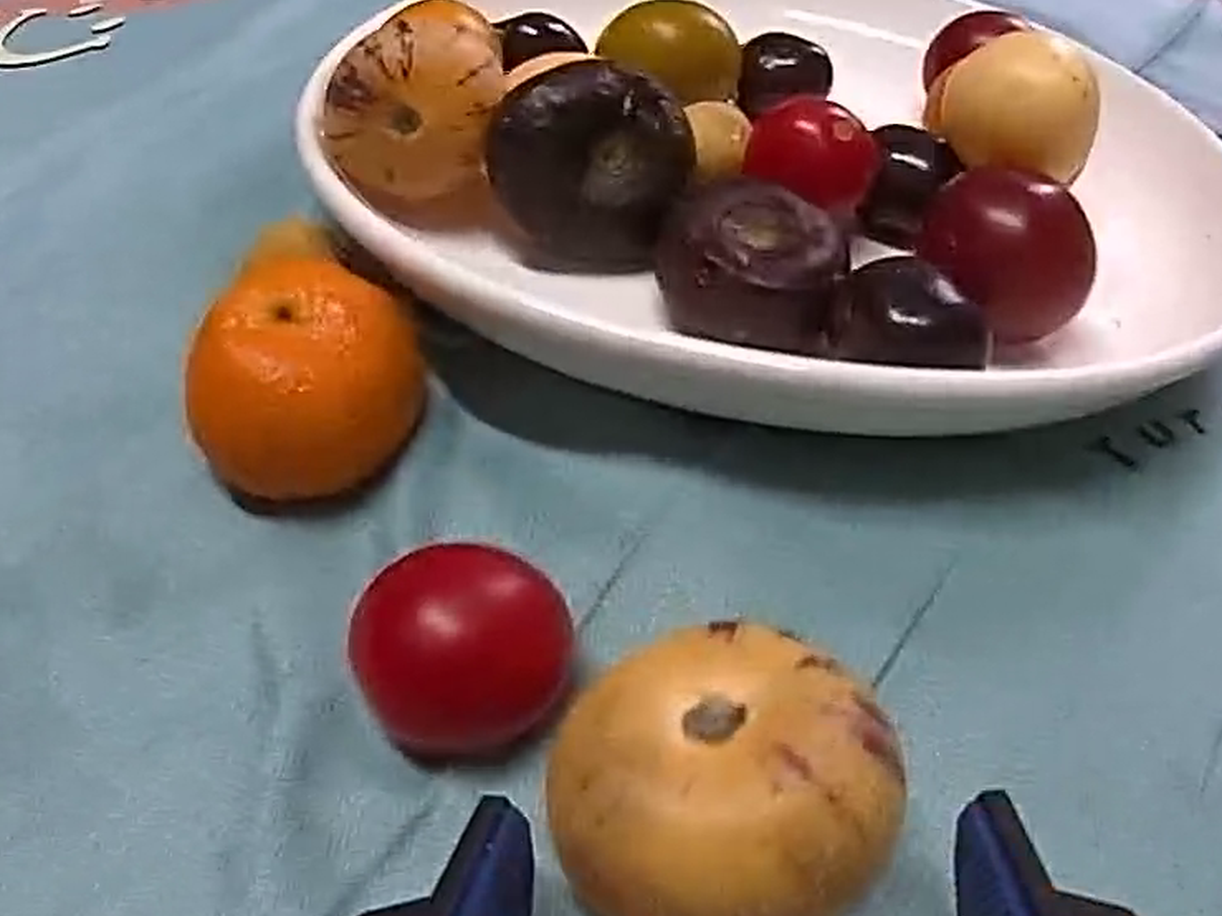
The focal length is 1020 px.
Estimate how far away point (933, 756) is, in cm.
15.3
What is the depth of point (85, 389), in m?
0.181
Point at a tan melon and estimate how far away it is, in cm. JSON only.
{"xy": [725, 792], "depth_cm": 11.5}
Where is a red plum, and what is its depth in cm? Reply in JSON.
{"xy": [460, 648], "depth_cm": 13.2}
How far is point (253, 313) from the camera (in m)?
0.158
